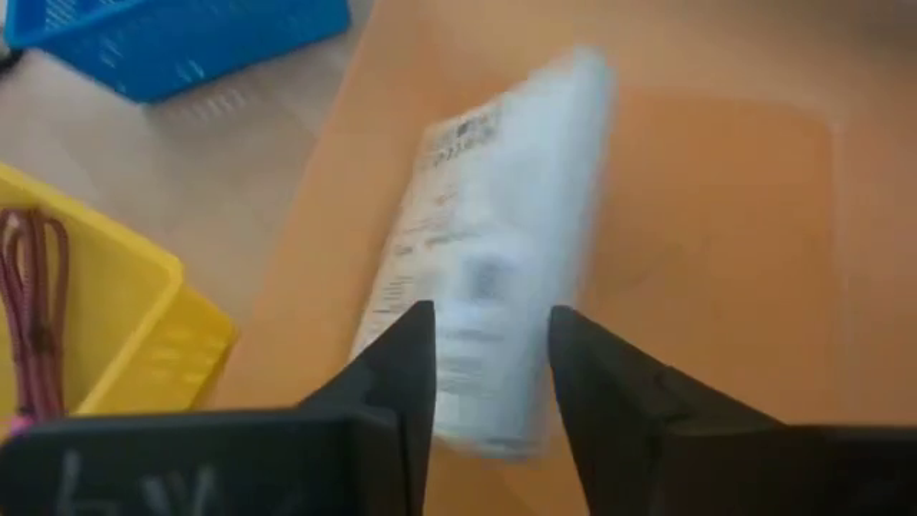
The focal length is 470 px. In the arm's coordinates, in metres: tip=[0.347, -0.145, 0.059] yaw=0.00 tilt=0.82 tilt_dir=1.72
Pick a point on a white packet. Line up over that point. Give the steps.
White packet: at (493, 245)
Where the gripper would land: (502, 339)
Gap right in the picture: about -0.002 m
Gap up in the picture: about 0.025 m
Picture right, in the arm's axes = (cos(yaw), sin(yaw)) = (cos(0.00), sin(0.00)) = (1.000, 0.000)
Picture up, in the arm's axes = (-sin(yaw), cos(yaw)) = (0.000, 1.000)
Move = gap right * picture right + gap up * picture up = -0.002 * (1.000, 0.000) + 0.025 * (0.000, 1.000) = (-0.002, 0.025) m
Goal = tip + move = (0.347, -0.145) + (-0.002, 0.025) = (0.345, -0.120) m
Distance to move = sqrt((-0.002)^2 + 0.025^2) = 0.025 m
Lined up before moving (within 0.02 m)? 0.025 >= 0.02, so no
